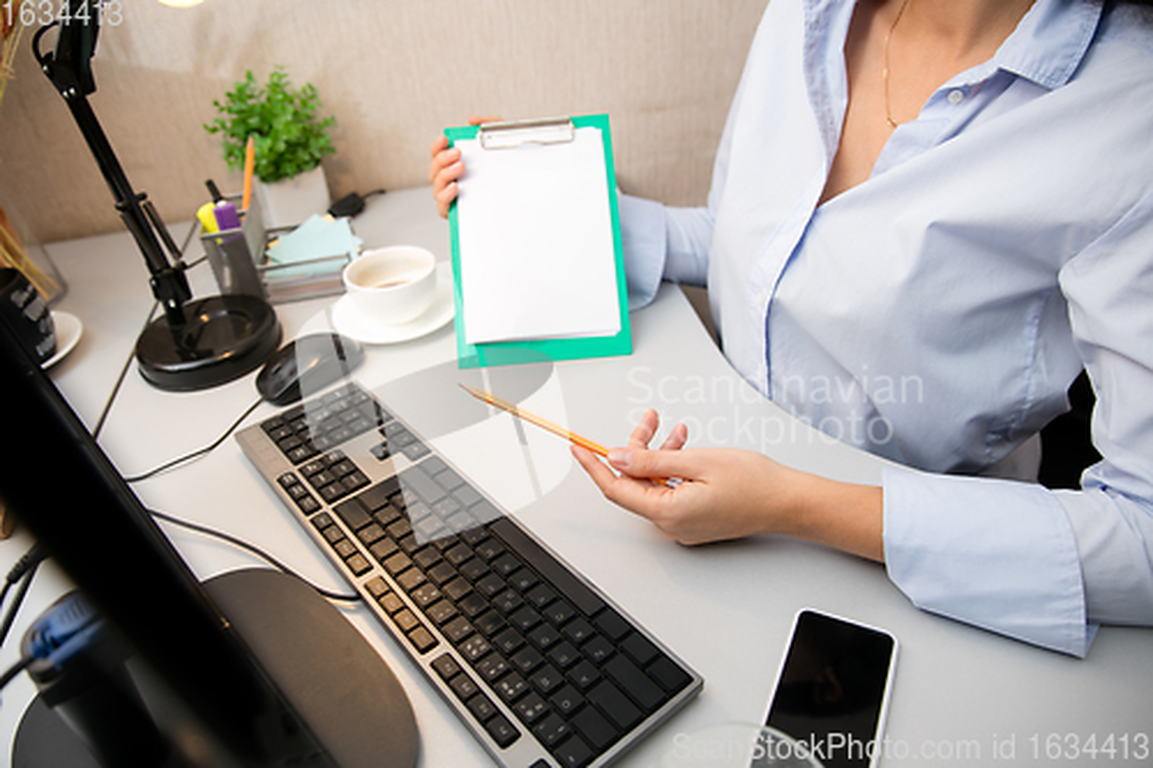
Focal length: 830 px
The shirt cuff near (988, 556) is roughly 11.8 cm across.
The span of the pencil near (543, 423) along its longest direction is 20.4 cm.
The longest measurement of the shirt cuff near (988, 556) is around 19.2 cm.
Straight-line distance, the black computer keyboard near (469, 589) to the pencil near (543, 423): 20.7 cm.
